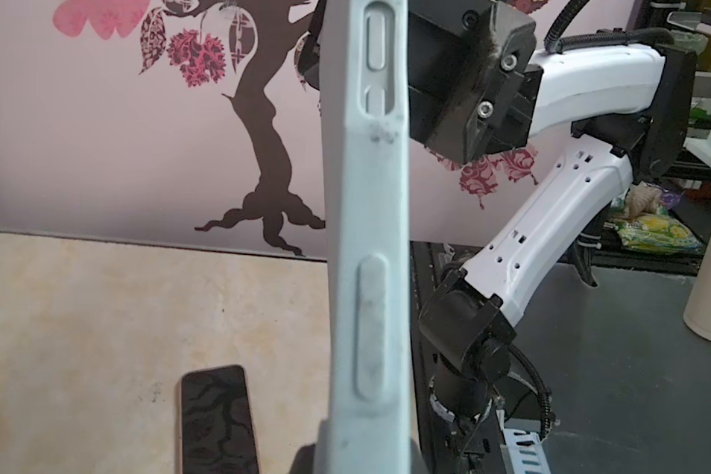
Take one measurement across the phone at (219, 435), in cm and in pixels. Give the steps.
Physical size ≈ 7.4 cm
Edges: (178, 442), (253, 431)
Apparent size = sqrt((253 - 178)^2 + (442 - 431)^2) = 76 px
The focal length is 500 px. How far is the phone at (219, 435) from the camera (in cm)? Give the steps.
Distance = focal length * physical size / apparent size = 500 * 7.4 / 76 = 48.7 cm
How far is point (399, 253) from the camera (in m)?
0.07
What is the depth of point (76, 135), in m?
0.79
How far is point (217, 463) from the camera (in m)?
0.48
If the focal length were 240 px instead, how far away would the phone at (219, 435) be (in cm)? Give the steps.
Distance = focal length * physical size / apparent size = 240 * 7.4 / 76 = 23.4 cm
